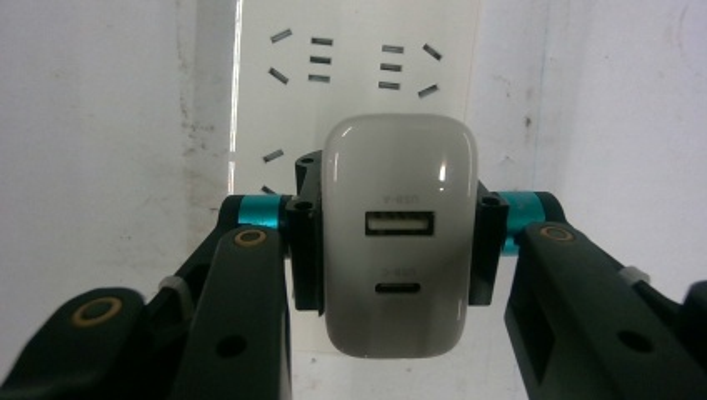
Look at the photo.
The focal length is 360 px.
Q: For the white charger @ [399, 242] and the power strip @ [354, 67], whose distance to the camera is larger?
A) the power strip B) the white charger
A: A)
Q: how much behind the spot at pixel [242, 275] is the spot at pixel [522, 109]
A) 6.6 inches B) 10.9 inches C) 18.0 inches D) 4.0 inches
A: D)
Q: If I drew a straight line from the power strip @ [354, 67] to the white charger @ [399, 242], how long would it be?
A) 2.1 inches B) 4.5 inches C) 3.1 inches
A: C)
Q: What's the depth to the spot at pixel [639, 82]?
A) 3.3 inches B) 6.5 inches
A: B)
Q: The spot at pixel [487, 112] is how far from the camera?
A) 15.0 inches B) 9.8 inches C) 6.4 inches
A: C)
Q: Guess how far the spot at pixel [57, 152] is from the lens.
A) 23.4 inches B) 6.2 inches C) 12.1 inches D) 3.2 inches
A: B)
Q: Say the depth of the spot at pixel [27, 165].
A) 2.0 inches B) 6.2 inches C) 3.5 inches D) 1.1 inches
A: B)
